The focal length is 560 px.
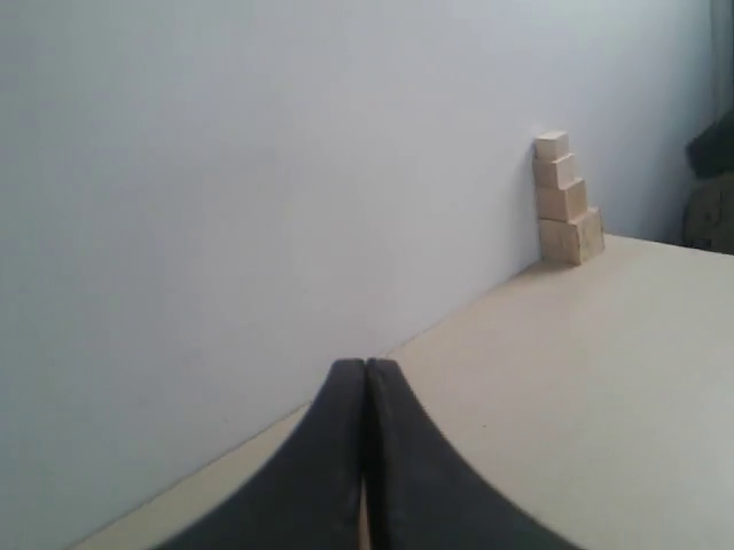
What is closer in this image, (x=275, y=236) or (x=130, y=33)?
(x=130, y=33)

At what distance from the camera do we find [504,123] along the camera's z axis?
0.894 metres

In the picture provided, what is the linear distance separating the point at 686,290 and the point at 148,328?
29.50 inches

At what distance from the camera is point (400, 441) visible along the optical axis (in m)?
0.083

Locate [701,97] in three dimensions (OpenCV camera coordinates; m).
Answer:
(0.755, -0.341, 1.280)

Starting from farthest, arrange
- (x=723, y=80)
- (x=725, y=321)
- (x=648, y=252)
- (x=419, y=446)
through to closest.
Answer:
(x=723, y=80), (x=648, y=252), (x=725, y=321), (x=419, y=446)

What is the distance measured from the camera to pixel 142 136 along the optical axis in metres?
0.563

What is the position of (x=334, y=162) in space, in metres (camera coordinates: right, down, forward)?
(-0.039, -0.111, 0.713)

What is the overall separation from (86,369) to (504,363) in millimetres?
516

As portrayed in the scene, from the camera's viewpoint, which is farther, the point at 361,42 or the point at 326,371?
the point at 326,371

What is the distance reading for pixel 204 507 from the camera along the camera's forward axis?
65.3 cm

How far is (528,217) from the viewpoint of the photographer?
3.285 ft

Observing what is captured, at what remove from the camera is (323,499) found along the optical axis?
0.223ft

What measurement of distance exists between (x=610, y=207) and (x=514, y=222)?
300mm

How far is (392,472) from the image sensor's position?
76mm

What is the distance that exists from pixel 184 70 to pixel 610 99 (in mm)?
808

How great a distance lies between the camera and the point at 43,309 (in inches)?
21.68

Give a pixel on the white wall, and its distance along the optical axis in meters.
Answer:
(229, 172), 0.631 meters
